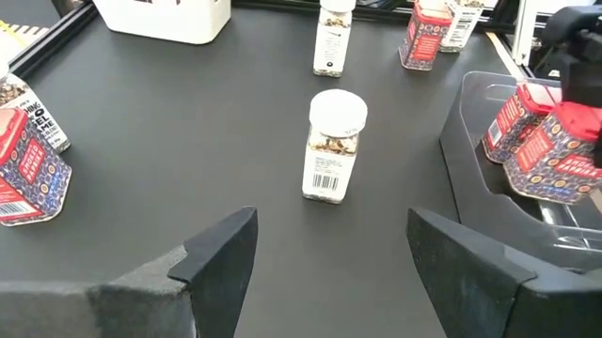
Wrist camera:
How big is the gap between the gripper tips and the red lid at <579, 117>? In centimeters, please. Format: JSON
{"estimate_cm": 27.4}

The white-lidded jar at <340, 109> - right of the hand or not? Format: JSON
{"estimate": true}

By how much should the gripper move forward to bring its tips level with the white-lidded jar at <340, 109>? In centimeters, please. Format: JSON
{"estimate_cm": 14.7}

